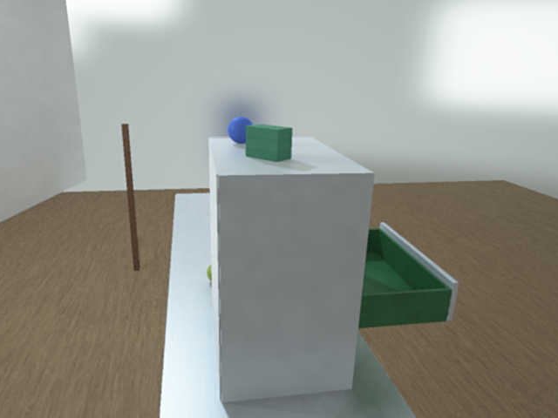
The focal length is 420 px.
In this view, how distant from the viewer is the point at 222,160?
2.779 feet

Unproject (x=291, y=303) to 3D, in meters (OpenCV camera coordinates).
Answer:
(0.025, 0.189, 0.834)

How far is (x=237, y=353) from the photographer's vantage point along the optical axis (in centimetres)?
84.7

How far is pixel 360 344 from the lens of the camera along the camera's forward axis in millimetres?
1088

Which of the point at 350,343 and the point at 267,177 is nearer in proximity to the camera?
the point at 267,177

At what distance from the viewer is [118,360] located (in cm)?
216.6

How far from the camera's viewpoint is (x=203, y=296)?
1.287m

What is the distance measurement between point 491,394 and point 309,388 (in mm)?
1560

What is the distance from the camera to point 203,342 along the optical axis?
1.069 metres

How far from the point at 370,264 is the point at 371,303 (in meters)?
0.331

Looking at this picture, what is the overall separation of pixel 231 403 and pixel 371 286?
45.9 centimetres

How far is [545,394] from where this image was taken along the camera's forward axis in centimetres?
205.1

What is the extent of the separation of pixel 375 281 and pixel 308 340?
0.331 meters

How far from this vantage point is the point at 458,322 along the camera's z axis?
103.21 inches

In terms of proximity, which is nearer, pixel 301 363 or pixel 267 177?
pixel 267 177

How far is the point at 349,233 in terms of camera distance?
0.810 metres

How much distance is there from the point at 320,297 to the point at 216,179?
12.55 inches

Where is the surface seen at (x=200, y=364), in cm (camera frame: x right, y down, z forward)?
(-18.6, 37.0, 99.0)

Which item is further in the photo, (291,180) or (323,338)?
(323,338)

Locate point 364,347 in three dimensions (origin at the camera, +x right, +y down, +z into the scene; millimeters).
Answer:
(220, 355, 1078)

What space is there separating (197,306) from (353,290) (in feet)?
1.842
